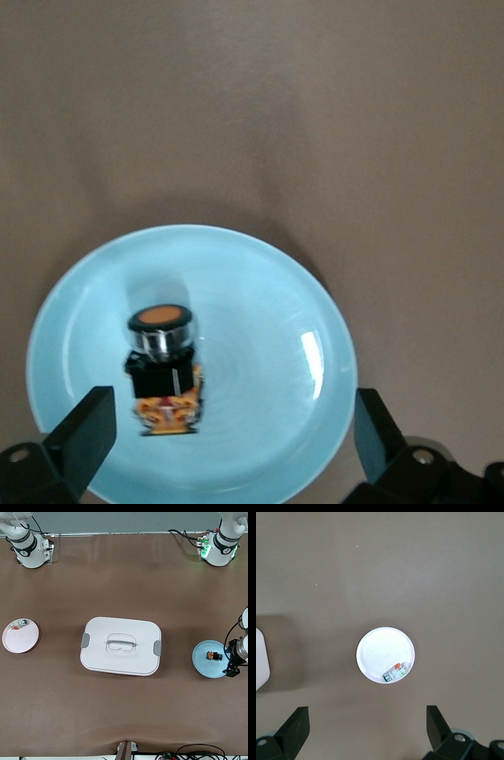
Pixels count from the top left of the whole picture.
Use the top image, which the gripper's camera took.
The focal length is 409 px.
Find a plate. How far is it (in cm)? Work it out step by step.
Location: (326, 335)
Edge pixels: (26, 364), (356, 364)
Apparent span = 356 - 26 = 330 px
Real span ≈ 18.4 cm
Depth = focal length * real span / apparent span = 409 * 18.4 / 330 = 22.8 cm
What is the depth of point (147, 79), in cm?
21.5
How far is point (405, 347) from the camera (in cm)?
25.0
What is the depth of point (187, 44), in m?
0.212
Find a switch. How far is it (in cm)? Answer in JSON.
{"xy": [164, 361], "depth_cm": 21.8}
